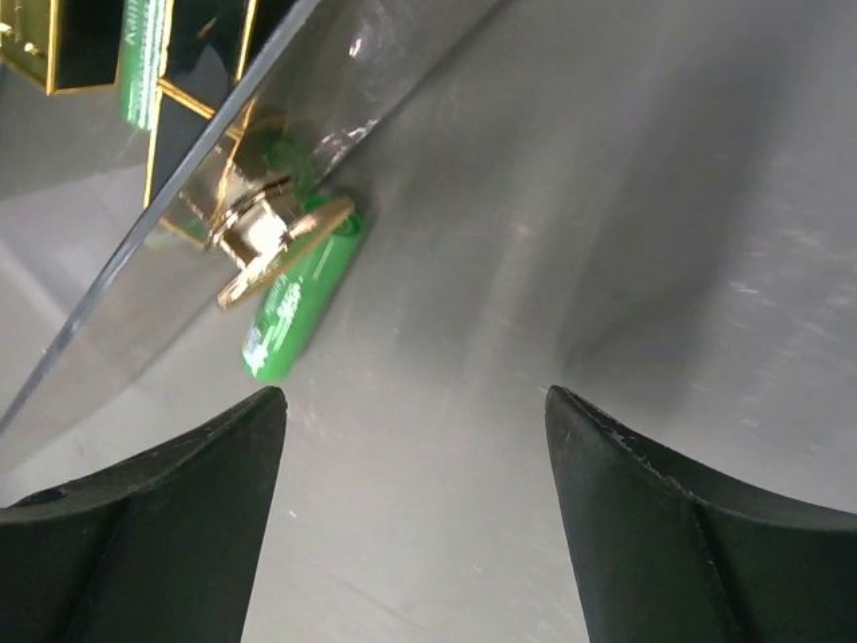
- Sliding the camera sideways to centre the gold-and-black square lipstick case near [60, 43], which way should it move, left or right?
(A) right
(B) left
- B
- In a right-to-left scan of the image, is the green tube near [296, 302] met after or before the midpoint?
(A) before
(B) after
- B
